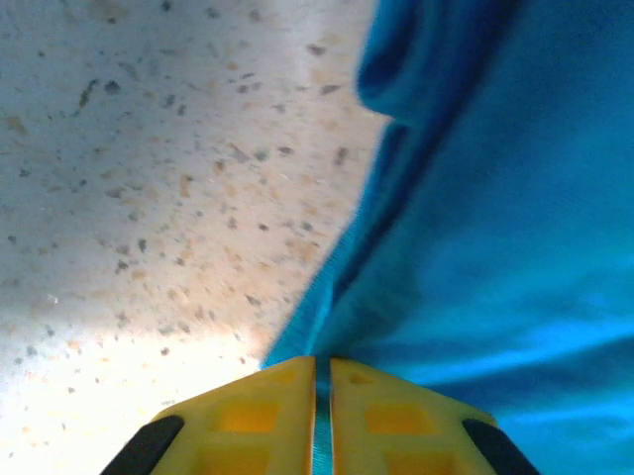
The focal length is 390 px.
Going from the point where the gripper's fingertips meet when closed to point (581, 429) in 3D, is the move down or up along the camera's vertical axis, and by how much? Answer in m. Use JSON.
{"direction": "down", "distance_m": 0.037}

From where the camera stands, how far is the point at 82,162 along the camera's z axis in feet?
0.228

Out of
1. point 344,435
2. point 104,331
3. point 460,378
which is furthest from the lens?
point 460,378

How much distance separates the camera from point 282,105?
0.243 ft

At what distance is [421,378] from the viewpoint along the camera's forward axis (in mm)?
111

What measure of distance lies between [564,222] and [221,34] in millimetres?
85

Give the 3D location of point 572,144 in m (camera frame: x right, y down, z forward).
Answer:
(0.055, -0.020, 0.082)

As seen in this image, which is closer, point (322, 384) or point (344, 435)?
point (344, 435)

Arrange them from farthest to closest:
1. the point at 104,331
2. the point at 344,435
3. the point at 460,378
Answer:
1. the point at 460,378
2. the point at 104,331
3. the point at 344,435

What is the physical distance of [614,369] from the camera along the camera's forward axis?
0.404 feet

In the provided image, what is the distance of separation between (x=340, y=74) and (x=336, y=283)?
47 millimetres

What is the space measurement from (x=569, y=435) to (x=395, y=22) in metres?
0.157

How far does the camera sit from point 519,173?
0.084 meters

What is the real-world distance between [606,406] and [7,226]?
18.0cm

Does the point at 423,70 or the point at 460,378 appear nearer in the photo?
the point at 423,70

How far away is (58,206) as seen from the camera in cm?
7.2

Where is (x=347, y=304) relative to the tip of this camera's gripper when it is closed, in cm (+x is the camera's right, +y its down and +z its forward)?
(0.6, -1.8, 0.1)

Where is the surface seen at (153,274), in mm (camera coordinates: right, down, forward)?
(-36, 8, 85)

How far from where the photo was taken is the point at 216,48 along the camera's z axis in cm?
6.6

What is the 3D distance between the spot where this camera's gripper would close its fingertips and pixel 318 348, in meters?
0.007

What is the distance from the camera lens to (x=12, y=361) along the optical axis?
0.087m

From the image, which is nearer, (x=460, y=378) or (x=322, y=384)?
(x=322, y=384)

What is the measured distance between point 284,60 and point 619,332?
12.2cm

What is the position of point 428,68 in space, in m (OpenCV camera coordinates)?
(0.021, -0.032, 0.072)

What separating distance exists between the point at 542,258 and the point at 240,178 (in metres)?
0.076

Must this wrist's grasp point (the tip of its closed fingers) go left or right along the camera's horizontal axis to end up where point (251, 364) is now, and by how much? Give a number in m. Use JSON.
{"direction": "left", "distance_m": 0.020}

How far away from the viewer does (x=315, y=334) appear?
0.329ft
